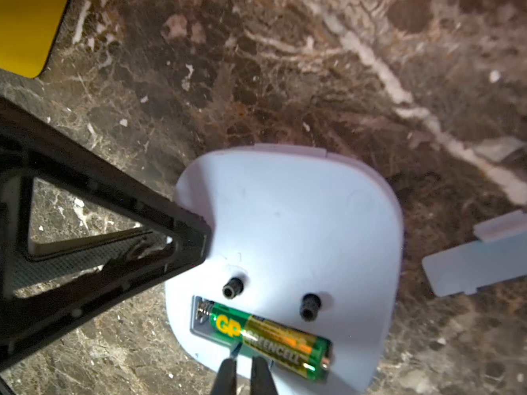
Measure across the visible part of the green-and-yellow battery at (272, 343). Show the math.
True size ≈ 4.7 cm
Edges: (210, 323), (330, 363)
Size in the image = √((330 - 210)² + (363 - 323)²) = 126 px
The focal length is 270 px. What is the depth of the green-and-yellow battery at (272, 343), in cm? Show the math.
Distance = focal length · true size / size in the image = 270 · 4.7 / 126 = 10.1 cm
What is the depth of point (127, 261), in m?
0.091
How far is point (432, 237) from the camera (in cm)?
11.1
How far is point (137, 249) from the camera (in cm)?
9.7
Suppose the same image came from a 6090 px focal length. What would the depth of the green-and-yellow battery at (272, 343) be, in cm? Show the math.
Distance = focal length · true size / size in the image = 6090 · 4.7 / 126 = 227.2 cm
